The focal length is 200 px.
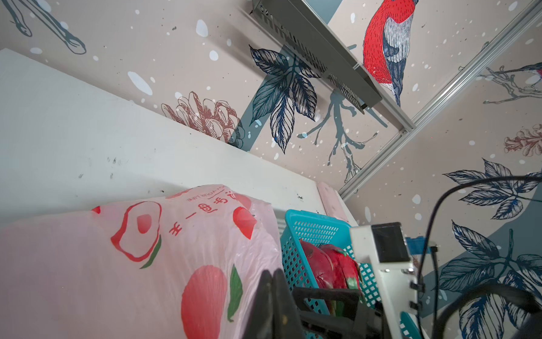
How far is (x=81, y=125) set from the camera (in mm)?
388

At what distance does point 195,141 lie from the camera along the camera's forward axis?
578mm

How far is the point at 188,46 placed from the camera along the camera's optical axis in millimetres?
504

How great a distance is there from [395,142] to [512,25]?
1.598 ft

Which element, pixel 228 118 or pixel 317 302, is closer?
pixel 317 302

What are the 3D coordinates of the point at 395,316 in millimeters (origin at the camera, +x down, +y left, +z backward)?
(121, -110, -185)

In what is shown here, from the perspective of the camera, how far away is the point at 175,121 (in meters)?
0.58

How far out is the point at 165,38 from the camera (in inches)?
18.87

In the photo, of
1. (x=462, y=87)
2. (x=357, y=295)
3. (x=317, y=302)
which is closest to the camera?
(x=357, y=295)

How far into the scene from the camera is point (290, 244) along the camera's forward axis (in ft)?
1.30

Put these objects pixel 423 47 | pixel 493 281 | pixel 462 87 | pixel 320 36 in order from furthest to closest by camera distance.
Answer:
pixel 462 87
pixel 423 47
pixel 493 281
pixel 320 36

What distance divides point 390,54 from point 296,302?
74.2cm

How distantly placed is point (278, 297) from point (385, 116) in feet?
2.96

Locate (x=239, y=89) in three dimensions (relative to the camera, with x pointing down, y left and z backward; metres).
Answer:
(-0.226, 0.095, -0.606)

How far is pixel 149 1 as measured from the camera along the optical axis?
432 mm

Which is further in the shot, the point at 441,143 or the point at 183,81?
the point at 441,143

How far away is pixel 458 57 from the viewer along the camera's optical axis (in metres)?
0.73

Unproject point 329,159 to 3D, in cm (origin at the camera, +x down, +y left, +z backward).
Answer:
(-4.4, -25.9, -89.9)

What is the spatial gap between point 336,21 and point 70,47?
0.65 metres

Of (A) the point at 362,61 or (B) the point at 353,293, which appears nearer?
(B) the point at 353,293

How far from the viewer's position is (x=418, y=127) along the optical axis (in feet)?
2.76

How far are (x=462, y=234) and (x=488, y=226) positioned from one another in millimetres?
68

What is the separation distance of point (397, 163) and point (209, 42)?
2.773ft
